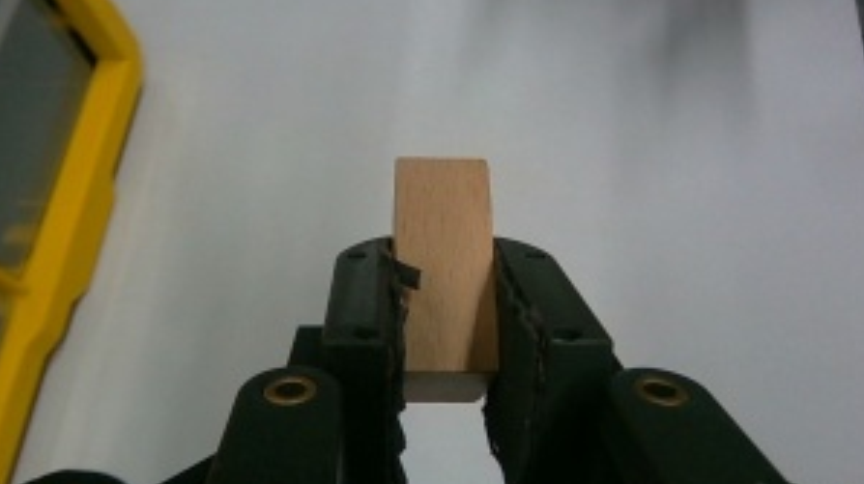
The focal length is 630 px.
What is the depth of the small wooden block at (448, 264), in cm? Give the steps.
Actual span ≈ 1.1 cm
Edge pixels: (416, 266), (491, 263)
Apparent span = √((491 − 416)² + (266 − 263)²) = 75 px
Distance = focal length × actual span ÷ apparent span = 630 × 1.1 ÷ 75 = 9.2 cm
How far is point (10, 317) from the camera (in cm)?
25.1
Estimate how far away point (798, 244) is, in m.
0.257
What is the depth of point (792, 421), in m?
0.232
